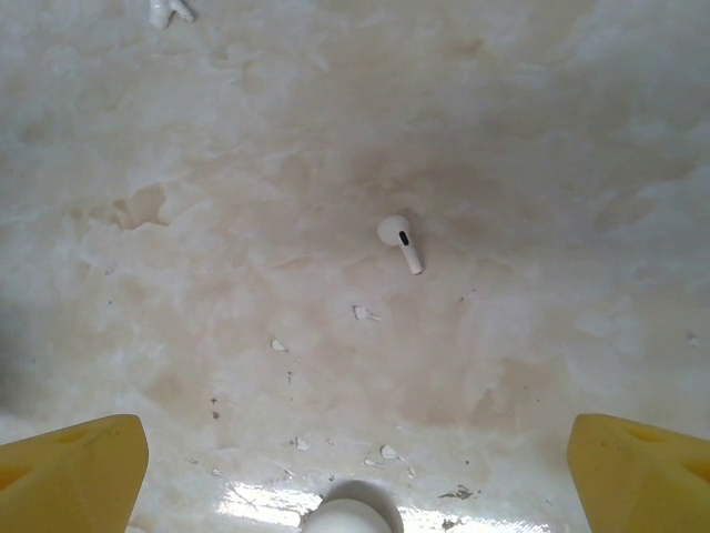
Measure how much further back the point at 91,343 is relative to the point at 298,412. Report lengths in cm. Use a full sentence.
Measured from the camera, the point at 91,343 sits behind the point at 298,412 by 4 centimeters.
Quick one: depth of the point at 137,361 (cm)? Use a full sentence.
The point at 137,361 lies at roughly 27 centimeters from the camera.
What is the distance between the camera and the point at 346,94 (cm)? Use a full sentence.
The distance between the lens and the point at 346,94 is 25 centimeters.
At what distance from the camera does the point at 253,39 appear (cm)? Use a full sentence.
The camera is separated from the point at 253,39 by 27 centimeters.
How far away does the point at 665,386 sit from the point where this was shot (cm)? Use a full sentence.
The z-distance from the camera to the point at 665,386 is 19 centimeters.
